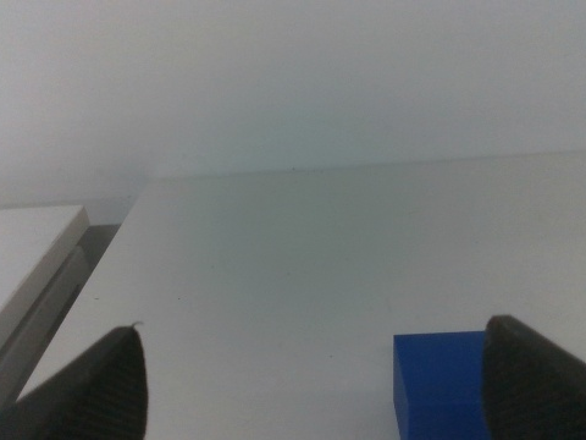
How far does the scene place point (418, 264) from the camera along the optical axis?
451mm

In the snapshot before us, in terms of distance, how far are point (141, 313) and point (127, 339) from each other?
0.332 m

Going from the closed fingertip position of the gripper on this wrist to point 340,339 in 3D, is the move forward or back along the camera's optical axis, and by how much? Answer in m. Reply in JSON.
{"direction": "forward", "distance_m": 0.261}

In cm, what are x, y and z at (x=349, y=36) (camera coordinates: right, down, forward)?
(5.7, -18.5, 55.9)

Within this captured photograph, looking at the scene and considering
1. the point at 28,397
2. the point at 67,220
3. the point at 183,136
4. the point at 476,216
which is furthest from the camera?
the point at 183,136

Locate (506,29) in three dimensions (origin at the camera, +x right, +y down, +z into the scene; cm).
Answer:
(21.1, -18.8, 55.1)

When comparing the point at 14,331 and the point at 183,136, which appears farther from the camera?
the point at 183,136

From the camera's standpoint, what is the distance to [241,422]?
326 mm

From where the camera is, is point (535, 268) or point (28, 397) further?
point (535, 268)

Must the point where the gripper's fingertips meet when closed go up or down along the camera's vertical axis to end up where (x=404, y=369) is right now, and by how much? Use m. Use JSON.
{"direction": "down", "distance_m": 0.046}

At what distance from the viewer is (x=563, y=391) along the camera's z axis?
0.284 ft

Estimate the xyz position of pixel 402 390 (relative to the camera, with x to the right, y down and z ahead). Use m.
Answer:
(0.057, 0.088, 0.287)

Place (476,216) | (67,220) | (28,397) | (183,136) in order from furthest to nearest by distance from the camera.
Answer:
(183,136)
(67,220)
(476,216)
(28,397)

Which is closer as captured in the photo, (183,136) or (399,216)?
(399,216)

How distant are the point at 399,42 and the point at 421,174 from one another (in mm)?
140

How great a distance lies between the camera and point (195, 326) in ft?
1.330

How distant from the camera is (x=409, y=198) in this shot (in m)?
0.552

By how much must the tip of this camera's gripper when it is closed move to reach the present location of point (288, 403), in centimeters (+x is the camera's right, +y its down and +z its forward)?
(-0.7, 8.0, 21.5)

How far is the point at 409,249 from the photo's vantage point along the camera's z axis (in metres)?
0.470

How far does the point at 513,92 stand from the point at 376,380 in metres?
0.379

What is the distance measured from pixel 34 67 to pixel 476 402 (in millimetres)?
543

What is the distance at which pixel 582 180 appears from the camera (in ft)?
1.821

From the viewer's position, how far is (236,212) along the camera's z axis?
0.558 meters

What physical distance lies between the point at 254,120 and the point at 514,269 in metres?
0.314

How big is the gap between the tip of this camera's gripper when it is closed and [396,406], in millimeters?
218

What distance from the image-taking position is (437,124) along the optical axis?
0.602 m

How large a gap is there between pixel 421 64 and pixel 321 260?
9.71 inches
